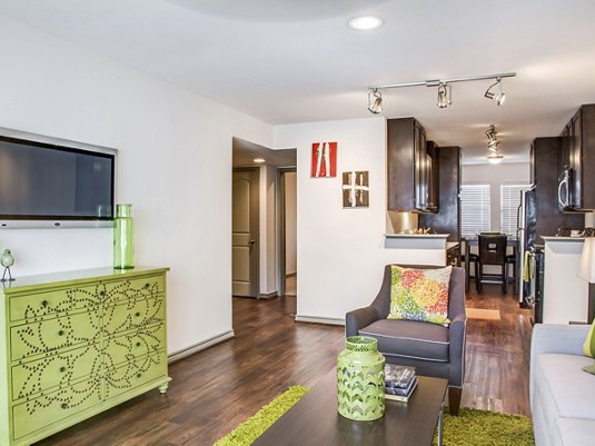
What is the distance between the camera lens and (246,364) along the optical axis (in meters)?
4.08

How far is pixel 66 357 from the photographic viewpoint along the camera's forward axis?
8.51 ft

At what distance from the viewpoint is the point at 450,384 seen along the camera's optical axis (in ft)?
9.79

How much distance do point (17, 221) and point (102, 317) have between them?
741 millimetres

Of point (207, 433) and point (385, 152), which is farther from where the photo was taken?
point (385, 152)

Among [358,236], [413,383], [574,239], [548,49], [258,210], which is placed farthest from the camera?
[258,210]

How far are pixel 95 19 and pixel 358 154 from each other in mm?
3427

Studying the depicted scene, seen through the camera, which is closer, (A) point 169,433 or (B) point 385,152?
(A) point 169,433

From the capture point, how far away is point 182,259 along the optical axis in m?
4.28

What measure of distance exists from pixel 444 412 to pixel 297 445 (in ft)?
5.37

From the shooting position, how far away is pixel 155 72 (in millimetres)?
3798

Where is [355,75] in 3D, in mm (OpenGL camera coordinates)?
(473, 1212, -3916)

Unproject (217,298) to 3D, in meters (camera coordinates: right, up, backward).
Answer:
(-0.81, -0.76, -4.80)

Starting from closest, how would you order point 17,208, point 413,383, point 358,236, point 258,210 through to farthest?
1. point 413,383
2. point 17,208
3. point 358,236
4. point 258,210

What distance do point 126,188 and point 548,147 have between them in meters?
5.91

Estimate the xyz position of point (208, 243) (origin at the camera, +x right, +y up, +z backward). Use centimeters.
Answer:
(-87, -20, -467)

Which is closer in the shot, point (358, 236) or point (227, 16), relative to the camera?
point (227, 16)

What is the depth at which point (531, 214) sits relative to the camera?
7027mm

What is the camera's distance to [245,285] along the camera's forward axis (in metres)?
7.65

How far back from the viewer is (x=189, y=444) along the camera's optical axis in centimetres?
261

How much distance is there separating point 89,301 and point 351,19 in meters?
2.26

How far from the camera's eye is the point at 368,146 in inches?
219

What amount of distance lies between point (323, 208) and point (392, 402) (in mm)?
3779
